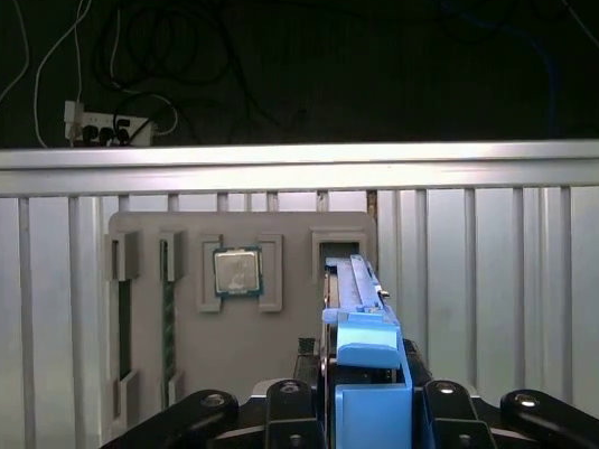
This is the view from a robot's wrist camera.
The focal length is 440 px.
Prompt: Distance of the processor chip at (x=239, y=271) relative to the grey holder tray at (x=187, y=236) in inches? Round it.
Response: 2 inches.

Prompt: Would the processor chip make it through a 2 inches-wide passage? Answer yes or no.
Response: Yes.

